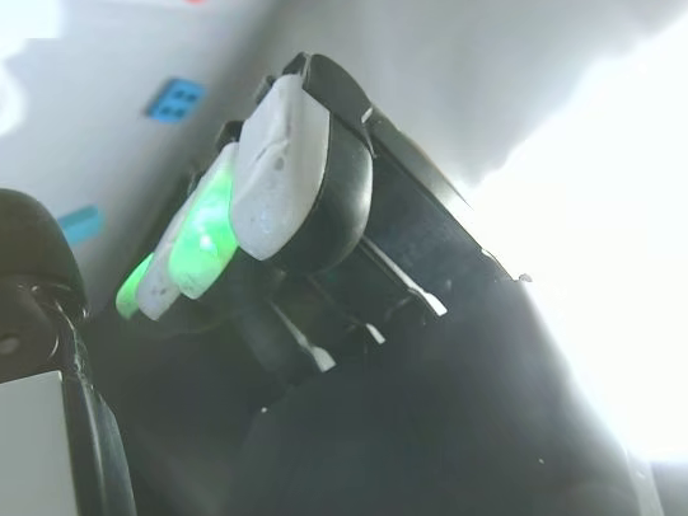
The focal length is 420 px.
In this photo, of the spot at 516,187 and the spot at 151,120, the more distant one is the spot at 516,187.
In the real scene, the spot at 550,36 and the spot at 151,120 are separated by 39 cm, point to point.
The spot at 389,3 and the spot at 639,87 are 26 cm apart.
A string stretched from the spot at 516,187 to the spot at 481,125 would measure 8 cm.
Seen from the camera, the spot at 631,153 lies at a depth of 44 cm.
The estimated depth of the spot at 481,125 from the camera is 46 cm.
